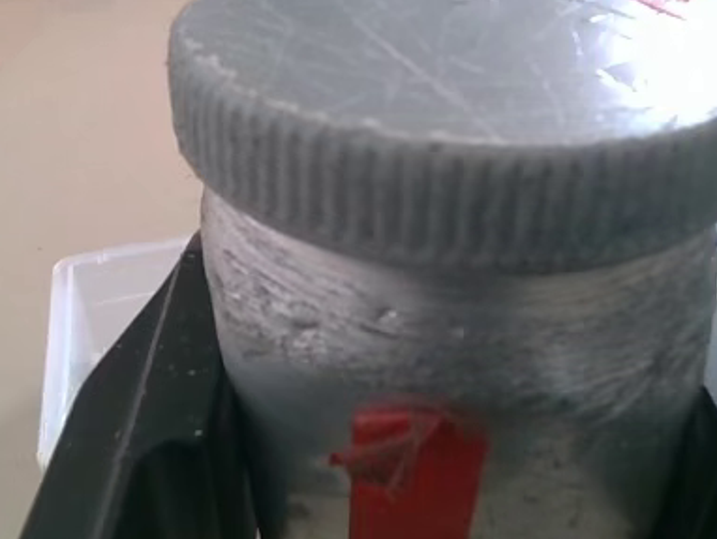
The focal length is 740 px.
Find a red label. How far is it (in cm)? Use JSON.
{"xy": [408, 492], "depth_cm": 5.9}
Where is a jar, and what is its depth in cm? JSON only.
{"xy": [492, 331], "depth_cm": 5.4}
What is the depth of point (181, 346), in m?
0.07
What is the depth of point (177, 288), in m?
0.07
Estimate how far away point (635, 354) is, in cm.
5.7
